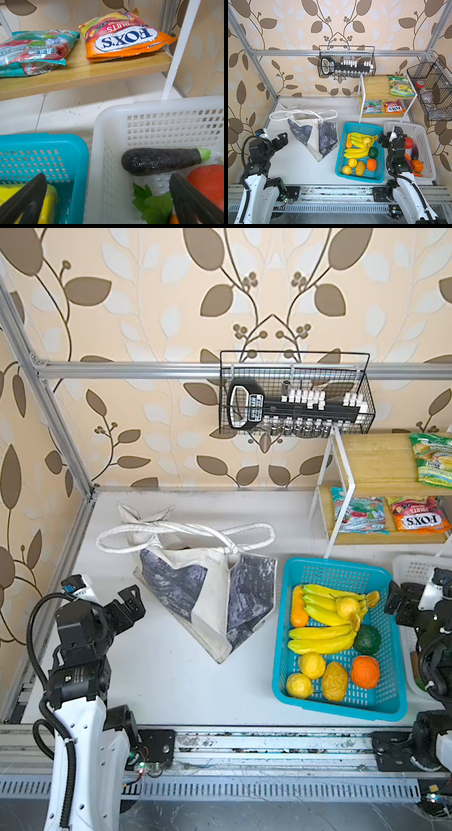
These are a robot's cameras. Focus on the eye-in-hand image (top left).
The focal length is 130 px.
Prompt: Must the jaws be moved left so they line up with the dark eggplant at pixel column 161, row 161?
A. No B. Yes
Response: A

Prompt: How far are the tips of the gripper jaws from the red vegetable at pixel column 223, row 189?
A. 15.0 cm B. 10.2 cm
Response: A

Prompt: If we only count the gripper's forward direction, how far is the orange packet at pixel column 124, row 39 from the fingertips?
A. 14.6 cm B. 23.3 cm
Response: A

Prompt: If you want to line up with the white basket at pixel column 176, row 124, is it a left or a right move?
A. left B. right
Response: B

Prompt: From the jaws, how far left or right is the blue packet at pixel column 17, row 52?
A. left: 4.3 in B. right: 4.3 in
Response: A

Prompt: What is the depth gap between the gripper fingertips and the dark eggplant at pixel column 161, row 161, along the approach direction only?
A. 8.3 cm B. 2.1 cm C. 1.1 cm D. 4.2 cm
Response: A

